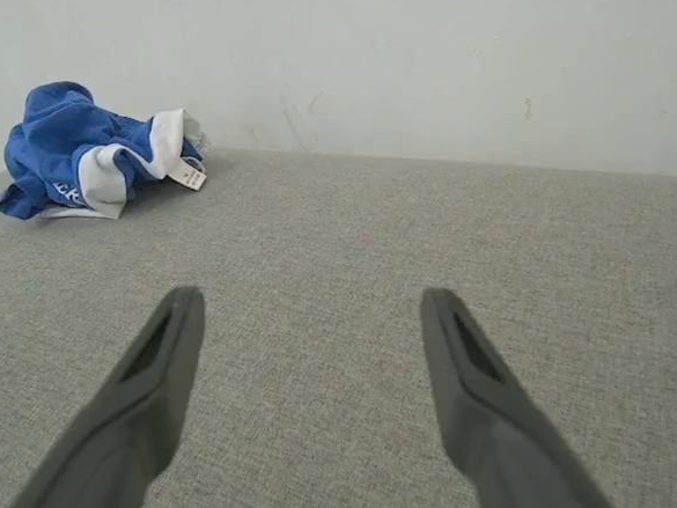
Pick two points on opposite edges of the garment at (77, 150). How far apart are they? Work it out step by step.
Physical size ≈ 16.0 cm
Edge pixels: (5, 150), (204, 150)
Size in pixels = 204 - 5 = 199 px
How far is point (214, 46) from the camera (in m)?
0.654
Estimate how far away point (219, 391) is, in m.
0.248
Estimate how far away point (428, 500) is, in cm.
19.1
